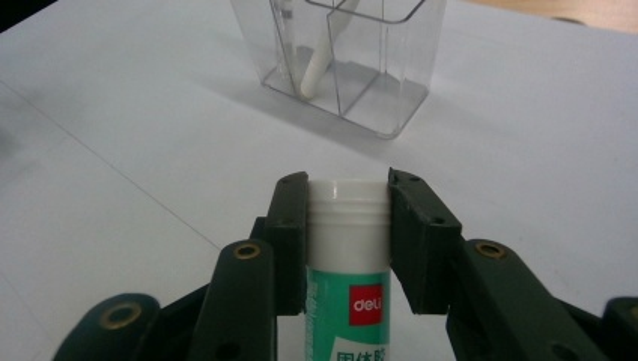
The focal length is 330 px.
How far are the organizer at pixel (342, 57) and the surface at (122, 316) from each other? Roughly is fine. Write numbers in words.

One hundred seventy millimetres.

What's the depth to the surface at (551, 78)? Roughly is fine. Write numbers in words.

Two hundred thirty-three millimetres.

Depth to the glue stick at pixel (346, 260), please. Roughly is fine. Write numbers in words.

Eighty-eight millimetres.

